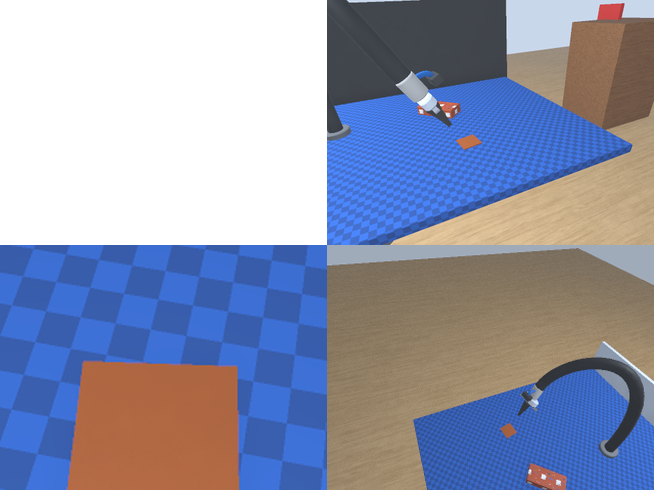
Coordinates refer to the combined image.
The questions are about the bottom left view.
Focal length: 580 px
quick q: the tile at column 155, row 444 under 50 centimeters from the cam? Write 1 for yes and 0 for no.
1
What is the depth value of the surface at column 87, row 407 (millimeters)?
~235 millimeters
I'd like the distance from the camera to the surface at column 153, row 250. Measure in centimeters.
~27.1 centimeters
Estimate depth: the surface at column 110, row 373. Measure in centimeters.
~24.1 centimeters
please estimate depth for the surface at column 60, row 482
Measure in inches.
~8.8 inches
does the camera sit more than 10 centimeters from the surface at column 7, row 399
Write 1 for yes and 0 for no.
1
